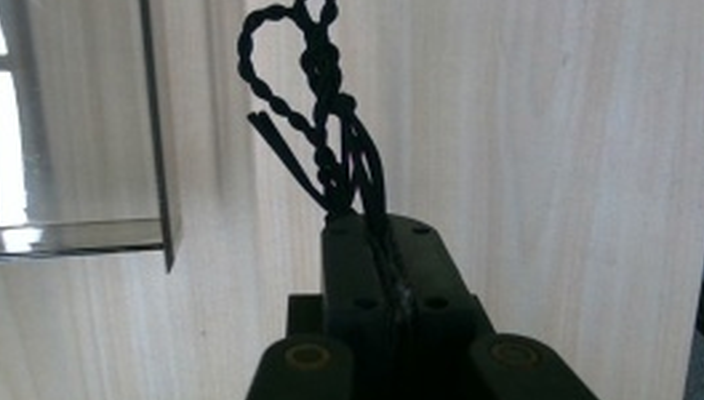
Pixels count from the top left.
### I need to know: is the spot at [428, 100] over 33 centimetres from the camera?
Nope

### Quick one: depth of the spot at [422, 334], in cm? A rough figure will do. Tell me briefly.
The estimated depth of the spot at [422, 334] from the camera is 8 centimetres.

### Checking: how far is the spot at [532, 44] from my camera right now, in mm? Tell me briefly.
Measured from the camera, the spot at [532, 44] is 194 millimetres away.

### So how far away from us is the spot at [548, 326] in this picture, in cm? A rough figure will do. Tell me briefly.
In camera coordinates, the spot at [548, 326] has a depth of 22 centimetres.

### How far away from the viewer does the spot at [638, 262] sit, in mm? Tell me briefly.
The spot at [638, 262] lies at roughly 213 millimetres from the camera.

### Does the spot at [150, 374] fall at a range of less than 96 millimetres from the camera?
Nope

